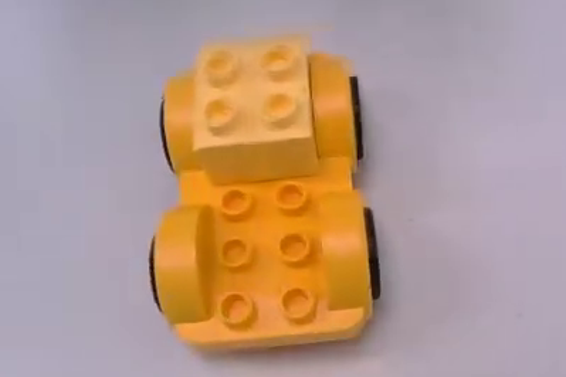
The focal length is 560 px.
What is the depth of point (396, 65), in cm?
20.2
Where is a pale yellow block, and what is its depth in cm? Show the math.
Position in the image: (254, 108)
Opposite edges: (245, 42), (258, 181)
Apparent size = √((258 - 245)² + (181 - 42)²) = 140 px
Real size ≈ 3.9 cm
Distance from the camera = focal length × real size / apparent size = 560 × 3.9 / 140 = 15.6 cm
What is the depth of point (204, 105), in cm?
14.6
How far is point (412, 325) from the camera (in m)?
0.16
